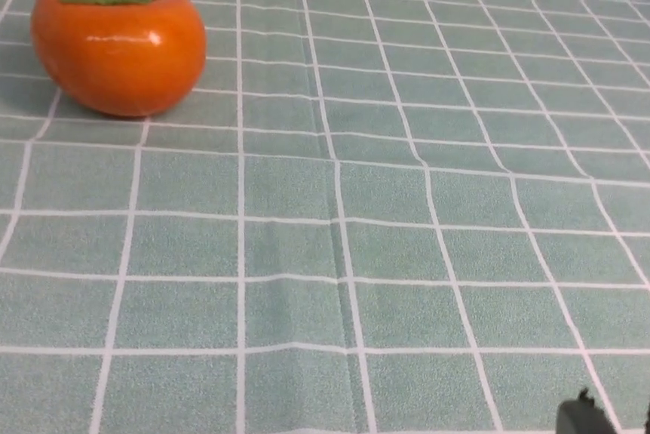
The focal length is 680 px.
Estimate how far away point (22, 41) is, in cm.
40.5
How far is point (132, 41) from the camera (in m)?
0.327
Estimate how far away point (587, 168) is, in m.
0.389
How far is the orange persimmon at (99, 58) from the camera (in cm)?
32.8
